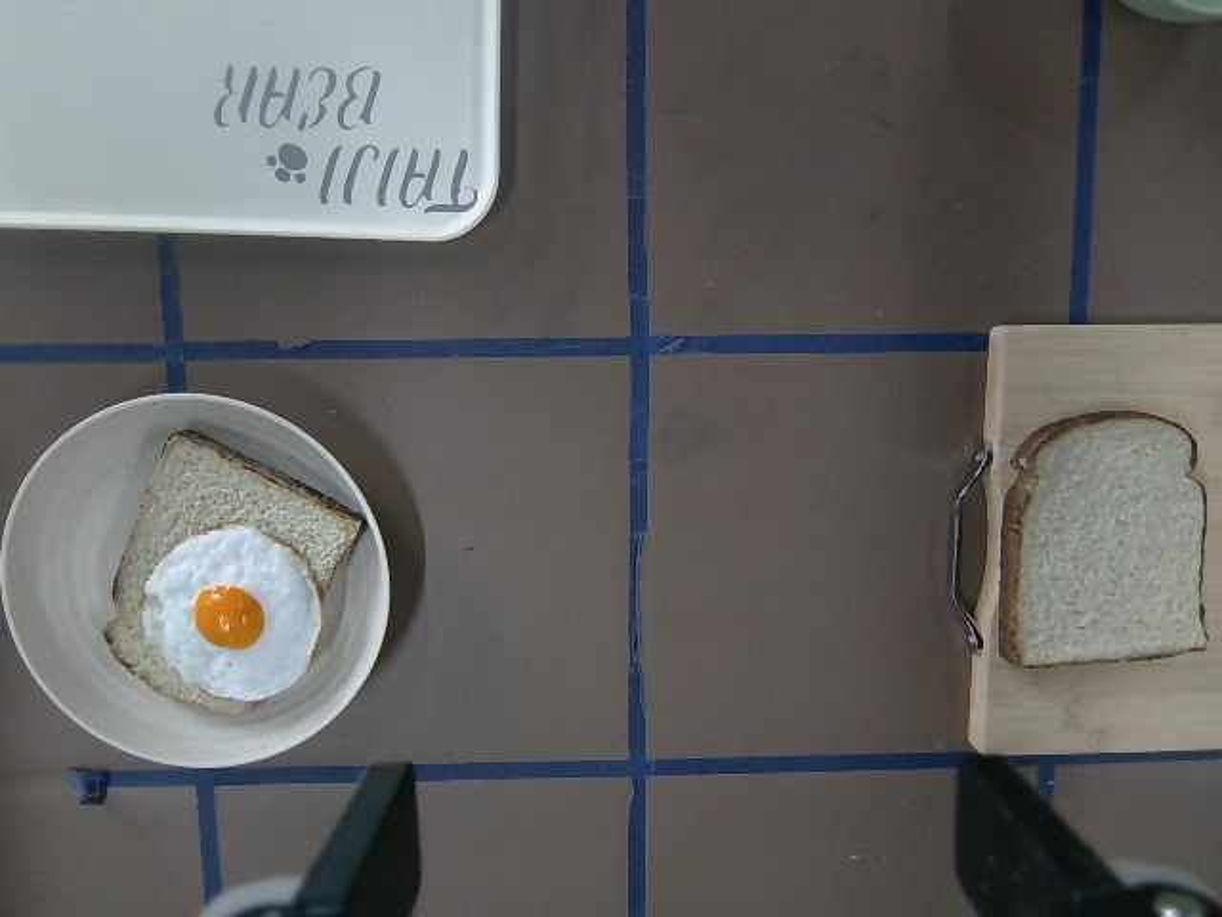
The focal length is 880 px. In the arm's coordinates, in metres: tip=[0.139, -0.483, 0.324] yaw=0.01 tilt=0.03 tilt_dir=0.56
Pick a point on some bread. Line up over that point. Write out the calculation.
Bread: pixel (1104, 507)
Where the gripper would land: (625, 518)
Offset right in the image ≈ 0.251 m
Offset up in the image ≈ 0.004 m
Image right, in the arm's axes = (cos(yaw), sin(yaw)) = (cos(0.01), sin(0.01)) = (1.000, 0.010)
Image up, in the arm's axes = (-sin(yaw), cos(yaw)) = (-0.010, 1.000)
Move = offset right · image right + offset up · image up = 0.251 · (1.000, 0.010) + 0.004 · (-0.010, 1.000) = (0.251, 0.007) m
New position = tip + move = (0.139, -0.483) + (0.251, 0.007) = (0.390, -0.476) m
Distance to move = √(0.251² + 0.007²) = 0.251 m
Lined up before moving (within 0.02 m)? 0.251 ≥ 0.02, so no
